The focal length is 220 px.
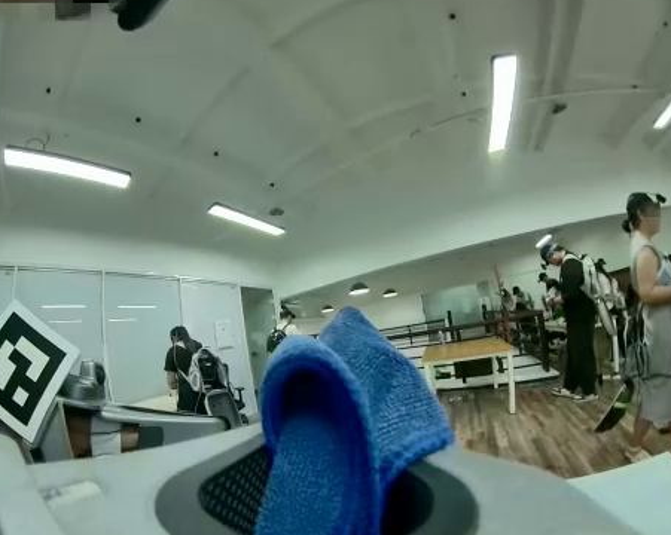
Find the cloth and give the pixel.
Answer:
(335, 406)

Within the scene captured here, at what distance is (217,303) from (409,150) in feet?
12.352

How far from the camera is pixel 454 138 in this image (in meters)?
2.905

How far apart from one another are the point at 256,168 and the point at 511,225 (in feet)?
12.362

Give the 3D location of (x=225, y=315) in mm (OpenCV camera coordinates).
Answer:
(-1809, 747, 3363)

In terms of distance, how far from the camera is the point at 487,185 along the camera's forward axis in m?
3.183

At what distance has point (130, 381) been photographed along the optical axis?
1812 mm

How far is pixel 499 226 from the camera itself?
302.3 centimetres

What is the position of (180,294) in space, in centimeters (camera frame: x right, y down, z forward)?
(-223.7, 32.1, 282.4)

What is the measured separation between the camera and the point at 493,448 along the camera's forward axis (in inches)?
49.70

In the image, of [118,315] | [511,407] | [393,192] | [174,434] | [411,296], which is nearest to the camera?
[174,434]

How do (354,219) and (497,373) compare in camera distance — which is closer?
(497,373)

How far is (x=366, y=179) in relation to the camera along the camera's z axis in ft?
12.128

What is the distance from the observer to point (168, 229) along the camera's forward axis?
2.991 m

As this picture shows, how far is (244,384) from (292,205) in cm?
321.8

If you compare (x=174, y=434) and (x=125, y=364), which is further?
(x=125, y=364)

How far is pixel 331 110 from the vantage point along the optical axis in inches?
99.28

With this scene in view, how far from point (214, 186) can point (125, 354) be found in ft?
8.487
